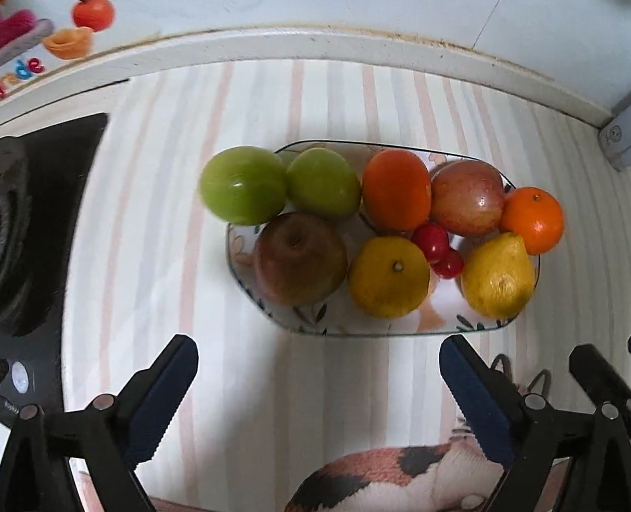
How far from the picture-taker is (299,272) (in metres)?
0.186

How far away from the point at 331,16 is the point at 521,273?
0.307m

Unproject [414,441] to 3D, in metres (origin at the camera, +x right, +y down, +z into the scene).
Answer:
(0.084, 0.160, 0.220)

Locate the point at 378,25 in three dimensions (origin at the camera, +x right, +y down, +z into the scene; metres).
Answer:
(0.068, -0.252, 0.261)

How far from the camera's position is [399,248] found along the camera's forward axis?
0.640 ft

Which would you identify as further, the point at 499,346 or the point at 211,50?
the point at 211,50

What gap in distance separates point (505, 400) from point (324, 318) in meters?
0.162

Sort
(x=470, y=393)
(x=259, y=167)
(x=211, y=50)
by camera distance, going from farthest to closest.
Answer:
(x=211, y=50), (x=259, y=167), (x=470, y=393)

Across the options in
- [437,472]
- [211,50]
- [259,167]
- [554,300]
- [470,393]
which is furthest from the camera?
[211,50]

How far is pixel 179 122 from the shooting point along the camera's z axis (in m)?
0.279

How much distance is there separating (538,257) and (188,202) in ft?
1.074

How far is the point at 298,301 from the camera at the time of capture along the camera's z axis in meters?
0.200

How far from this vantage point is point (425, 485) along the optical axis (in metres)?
0.208

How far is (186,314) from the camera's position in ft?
0.778

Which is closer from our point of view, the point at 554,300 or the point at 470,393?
the point at 470,393

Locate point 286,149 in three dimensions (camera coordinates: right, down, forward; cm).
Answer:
(-2.4, -8.9, 24.7)

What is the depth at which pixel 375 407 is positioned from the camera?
226mm

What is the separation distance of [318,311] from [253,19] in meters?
0.306

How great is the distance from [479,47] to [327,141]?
9.53 inches

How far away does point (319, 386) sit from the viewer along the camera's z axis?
0.752 feet

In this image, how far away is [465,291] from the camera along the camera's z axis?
0.216 meters

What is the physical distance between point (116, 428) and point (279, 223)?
15.3cm

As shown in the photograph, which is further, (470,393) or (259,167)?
(259,167)
